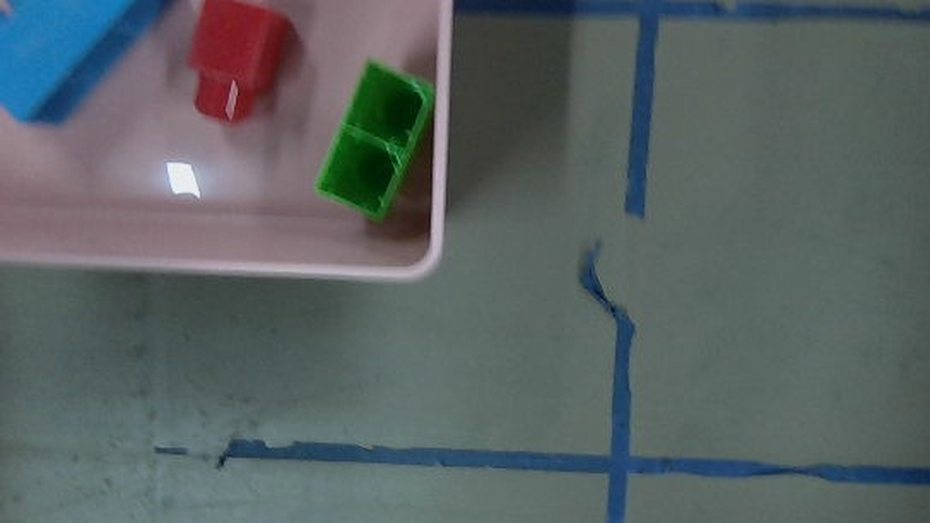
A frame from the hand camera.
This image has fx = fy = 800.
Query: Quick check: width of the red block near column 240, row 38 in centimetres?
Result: Measured across, the red block near column 240, row 38 comes to 3.9 centimetres.
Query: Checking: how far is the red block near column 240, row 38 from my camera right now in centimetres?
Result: The camera is separated from the red block near column 240, row 38 by 35.7 centimetres.
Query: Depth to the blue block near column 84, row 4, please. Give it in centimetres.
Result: Looking through the camera, the blue block near column 84, row 4 is about 35.6 centimetres away.
